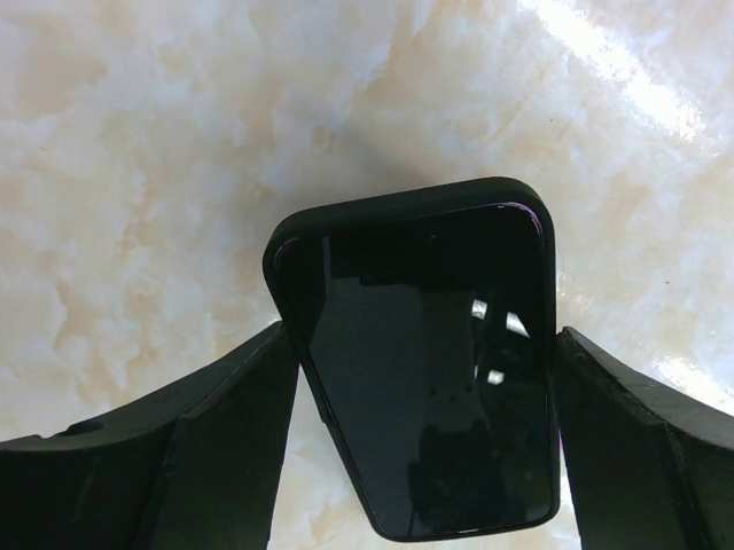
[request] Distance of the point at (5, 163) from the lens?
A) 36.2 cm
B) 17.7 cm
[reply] B)
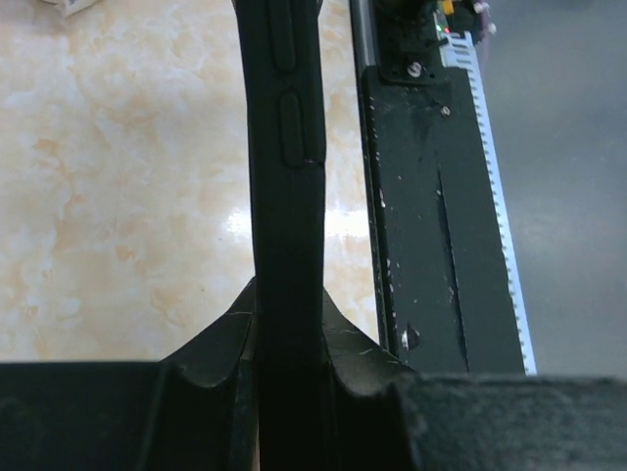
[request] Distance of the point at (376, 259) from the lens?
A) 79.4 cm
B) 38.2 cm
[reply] B)
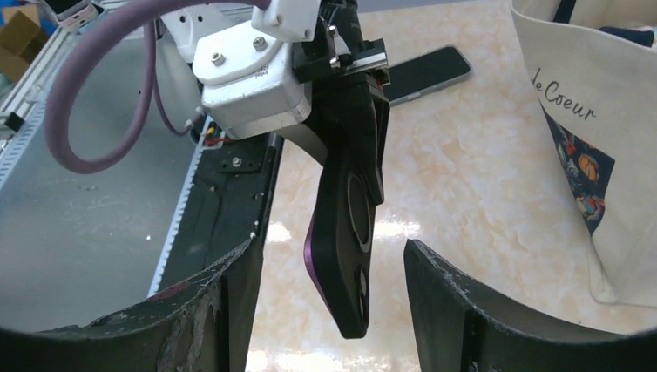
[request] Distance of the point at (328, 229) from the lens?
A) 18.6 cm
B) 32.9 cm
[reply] A)
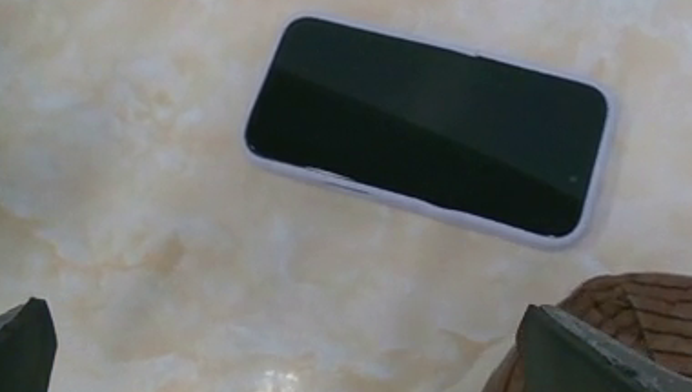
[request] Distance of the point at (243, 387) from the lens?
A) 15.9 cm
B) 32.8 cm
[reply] B)
